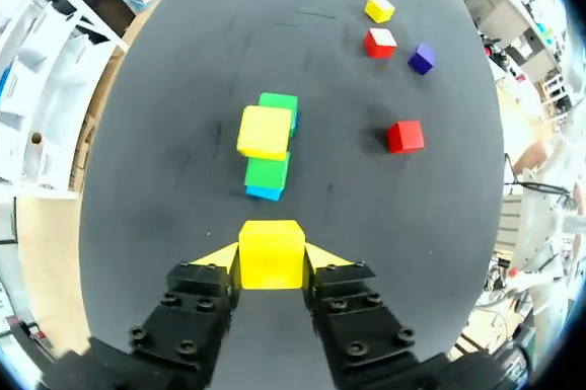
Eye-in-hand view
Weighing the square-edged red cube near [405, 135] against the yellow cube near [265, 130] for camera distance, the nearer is the yellow cube.
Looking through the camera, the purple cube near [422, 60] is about 20.5cm away.
